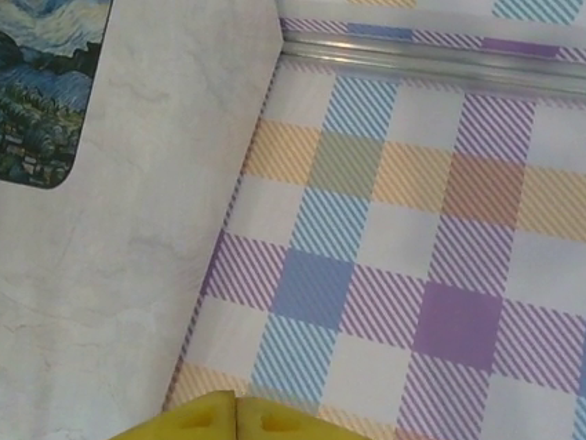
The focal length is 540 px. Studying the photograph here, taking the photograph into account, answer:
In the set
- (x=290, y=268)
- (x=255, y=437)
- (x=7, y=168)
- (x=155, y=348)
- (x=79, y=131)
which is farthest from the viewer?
(x=290, y=268)

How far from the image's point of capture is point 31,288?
32.1cm

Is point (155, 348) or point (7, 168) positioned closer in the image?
point (7, 168)

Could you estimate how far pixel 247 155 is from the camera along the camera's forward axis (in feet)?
2.50

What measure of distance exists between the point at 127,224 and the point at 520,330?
470 mm

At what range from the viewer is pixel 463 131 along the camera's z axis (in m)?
0.74

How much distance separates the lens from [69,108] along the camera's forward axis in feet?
0.67

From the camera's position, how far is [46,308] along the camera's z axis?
1.120 ft

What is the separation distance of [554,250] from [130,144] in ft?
1.71

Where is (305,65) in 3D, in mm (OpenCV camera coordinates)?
(17, -225, 795)

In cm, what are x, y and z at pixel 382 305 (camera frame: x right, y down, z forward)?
(10.8, 10.4, 67.7)

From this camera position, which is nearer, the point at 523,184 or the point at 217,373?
the point at 217,373

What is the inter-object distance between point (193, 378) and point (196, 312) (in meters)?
0.08

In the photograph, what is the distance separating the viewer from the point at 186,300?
0.60 m

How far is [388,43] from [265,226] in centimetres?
30.5

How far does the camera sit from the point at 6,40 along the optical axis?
165 millimetres

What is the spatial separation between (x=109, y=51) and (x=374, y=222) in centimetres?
44.2

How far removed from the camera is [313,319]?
0.68m

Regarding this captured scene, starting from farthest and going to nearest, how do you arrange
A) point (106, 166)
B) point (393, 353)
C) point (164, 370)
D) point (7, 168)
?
point (393, 353) > point (164, 370) > point (106, 166) > point (7, 168)

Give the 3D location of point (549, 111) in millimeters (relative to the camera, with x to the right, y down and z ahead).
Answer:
(329, -141, 735)

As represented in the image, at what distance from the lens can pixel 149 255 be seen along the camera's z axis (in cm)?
48.0

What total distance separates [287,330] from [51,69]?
529mm

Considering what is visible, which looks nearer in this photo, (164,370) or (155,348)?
(155,348)
